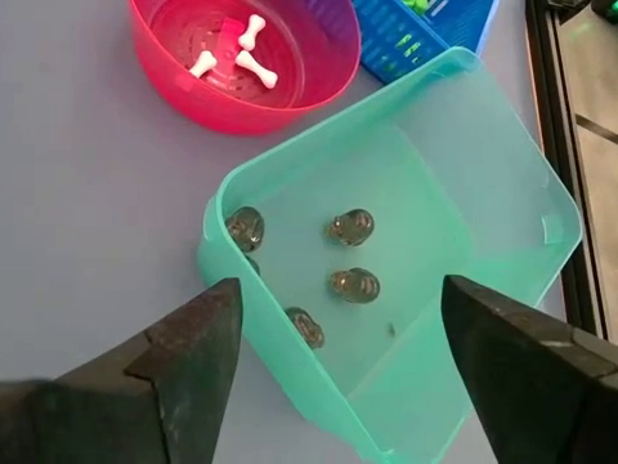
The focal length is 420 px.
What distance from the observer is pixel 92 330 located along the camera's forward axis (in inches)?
6.58

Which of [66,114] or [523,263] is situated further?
[523,263]

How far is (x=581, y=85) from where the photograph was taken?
7.156 feet

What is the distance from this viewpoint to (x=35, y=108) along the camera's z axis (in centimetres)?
18.0

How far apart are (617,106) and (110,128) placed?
2838 millimetres

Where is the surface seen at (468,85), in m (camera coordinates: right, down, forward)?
(0.092, -0.084, 0.243)

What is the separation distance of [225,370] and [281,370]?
92 millimetres

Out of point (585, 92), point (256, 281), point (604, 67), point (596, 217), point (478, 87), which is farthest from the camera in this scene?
point (604, 67)

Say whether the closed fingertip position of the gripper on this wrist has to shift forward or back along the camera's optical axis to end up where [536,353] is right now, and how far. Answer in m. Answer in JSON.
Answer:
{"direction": "back", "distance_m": 0.039}

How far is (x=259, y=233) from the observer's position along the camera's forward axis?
194 mm

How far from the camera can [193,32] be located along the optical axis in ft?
0.73

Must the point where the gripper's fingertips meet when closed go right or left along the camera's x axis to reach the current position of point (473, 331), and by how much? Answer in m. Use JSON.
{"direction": "right", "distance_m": 0.027}

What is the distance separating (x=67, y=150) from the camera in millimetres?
181

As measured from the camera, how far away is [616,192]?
6.613 ft

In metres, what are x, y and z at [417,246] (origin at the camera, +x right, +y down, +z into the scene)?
(0.068, 0.009, 0.262)

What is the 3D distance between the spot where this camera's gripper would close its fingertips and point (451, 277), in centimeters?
2.8

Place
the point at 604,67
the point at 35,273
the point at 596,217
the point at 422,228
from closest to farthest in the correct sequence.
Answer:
the point at 35,273 → the point at 422,228 → the point at 596,217 → the point at 604,67

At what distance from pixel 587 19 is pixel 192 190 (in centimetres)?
307.0

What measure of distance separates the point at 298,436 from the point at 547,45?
394 millimetres

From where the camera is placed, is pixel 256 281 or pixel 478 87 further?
pixel 478 87

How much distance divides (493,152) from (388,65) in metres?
0.09

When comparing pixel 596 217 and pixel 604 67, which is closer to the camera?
pixel 596 217

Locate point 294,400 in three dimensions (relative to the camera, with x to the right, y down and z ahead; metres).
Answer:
(-0.007, 0.078, 0.193)

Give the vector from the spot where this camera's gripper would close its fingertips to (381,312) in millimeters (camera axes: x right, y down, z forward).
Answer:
(32, 27, 127)

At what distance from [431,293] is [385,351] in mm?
51

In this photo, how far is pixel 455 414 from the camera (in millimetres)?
163

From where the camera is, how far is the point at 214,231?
14.2 cm
